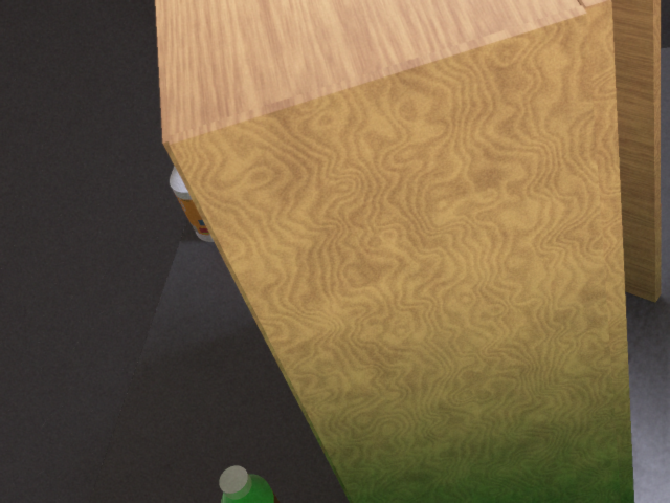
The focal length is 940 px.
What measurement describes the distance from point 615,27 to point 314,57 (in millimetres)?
432

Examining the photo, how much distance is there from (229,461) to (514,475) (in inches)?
16.43

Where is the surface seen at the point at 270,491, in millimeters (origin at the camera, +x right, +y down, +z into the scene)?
(-66, 246, 957)

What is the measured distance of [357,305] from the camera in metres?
0.601

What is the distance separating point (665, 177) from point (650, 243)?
231 mm

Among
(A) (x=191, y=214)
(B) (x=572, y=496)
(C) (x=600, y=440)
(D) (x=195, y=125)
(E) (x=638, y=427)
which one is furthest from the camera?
(A) (x=191, y=214)

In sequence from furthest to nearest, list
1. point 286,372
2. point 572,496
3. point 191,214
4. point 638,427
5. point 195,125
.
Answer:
1. point 191,214
2. point 638,427
3. point 572,496
4. point 286,372
5. point 195,125

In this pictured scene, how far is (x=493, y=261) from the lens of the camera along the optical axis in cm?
59.2

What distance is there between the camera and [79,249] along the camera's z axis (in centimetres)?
284.5

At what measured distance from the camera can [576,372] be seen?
0.694 metres

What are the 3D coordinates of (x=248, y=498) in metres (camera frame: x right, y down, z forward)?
(-0.086, 0.246, 0.934)

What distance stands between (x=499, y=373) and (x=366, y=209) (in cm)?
20.5

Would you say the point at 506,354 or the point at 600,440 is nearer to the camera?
the point at 506,354

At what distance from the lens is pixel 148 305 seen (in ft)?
8.578

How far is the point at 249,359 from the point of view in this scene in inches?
46.84

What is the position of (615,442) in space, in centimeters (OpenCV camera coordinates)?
(23.2, 15.8, 77.6)

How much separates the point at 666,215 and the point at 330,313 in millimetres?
713

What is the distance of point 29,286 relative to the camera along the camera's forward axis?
9.160ft

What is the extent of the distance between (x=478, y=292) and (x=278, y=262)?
0.455 feet

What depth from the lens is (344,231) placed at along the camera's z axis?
552mm

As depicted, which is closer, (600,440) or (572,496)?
(600,440)

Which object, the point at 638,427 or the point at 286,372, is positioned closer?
the point at 286,372

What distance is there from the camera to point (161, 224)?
2.825 metres
